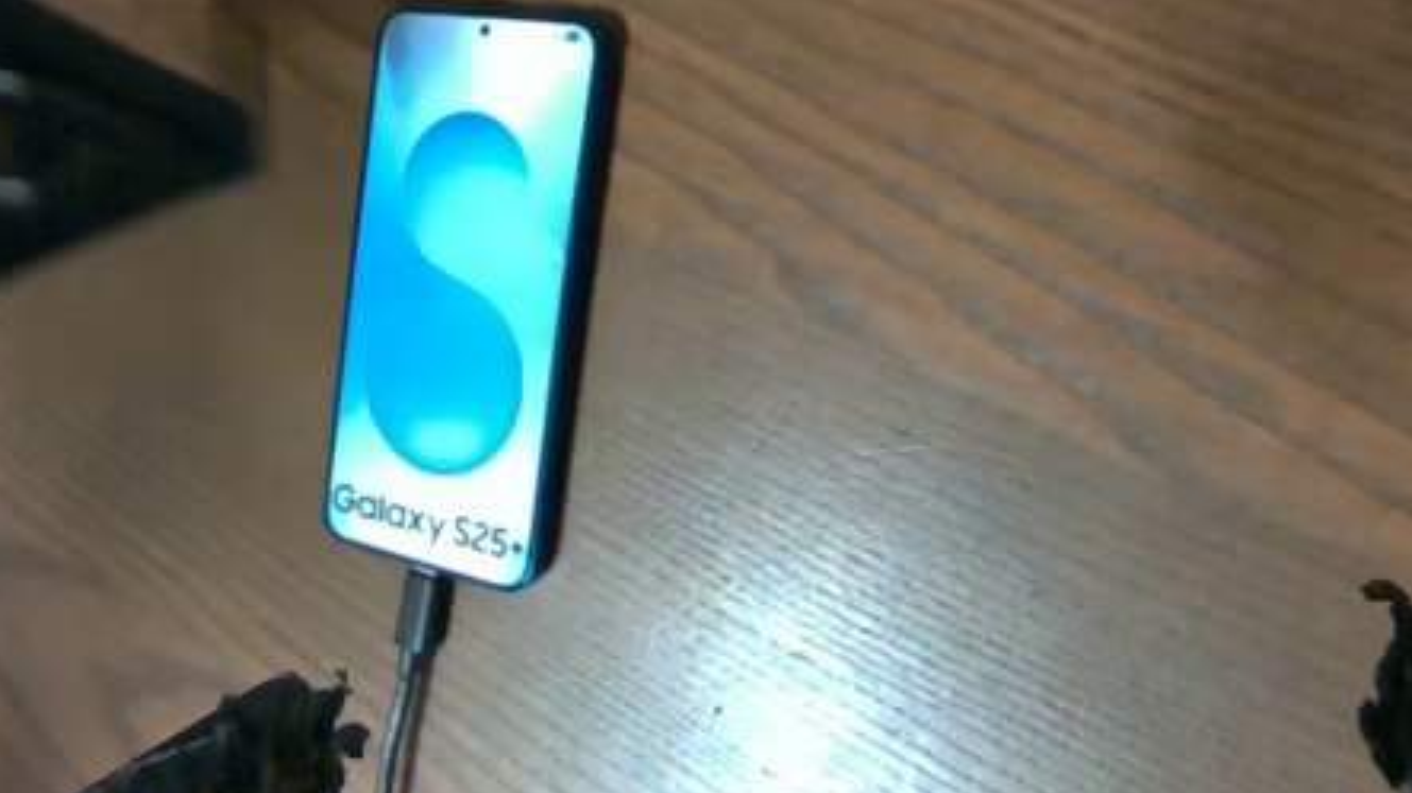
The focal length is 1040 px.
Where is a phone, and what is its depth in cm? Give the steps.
Pixel: (498, 74)
Edges: (430, 565), (507, 6)
Size in the image = √((507 - 430)² + (565 - 6)²) = 564 px
Real size ≈ 15.7 cm
Distance from the camera = focal length · real size / size in the image = 1040 · 15.7 / 564 = 29.0 cm
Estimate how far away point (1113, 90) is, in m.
0.241
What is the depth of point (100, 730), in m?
0.351
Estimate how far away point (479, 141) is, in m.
0.285
